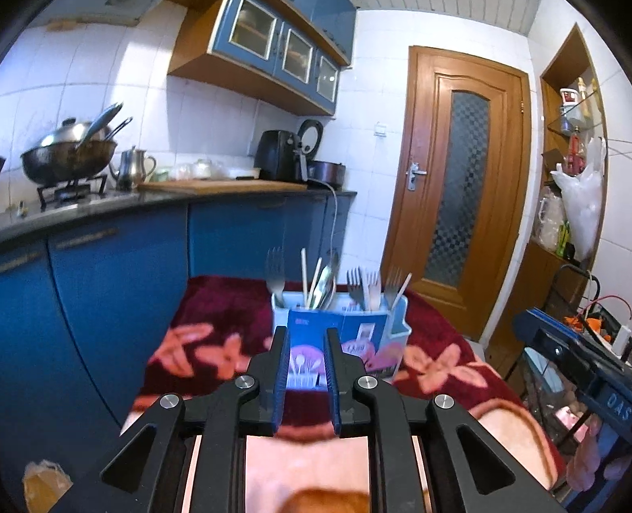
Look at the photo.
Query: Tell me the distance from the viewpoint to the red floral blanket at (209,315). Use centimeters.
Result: 41.8
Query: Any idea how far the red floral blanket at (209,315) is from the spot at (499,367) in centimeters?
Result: 152.2
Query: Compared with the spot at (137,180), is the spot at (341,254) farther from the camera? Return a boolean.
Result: True
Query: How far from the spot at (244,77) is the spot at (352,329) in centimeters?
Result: 117.0
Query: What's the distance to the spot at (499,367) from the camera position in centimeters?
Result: 105.6
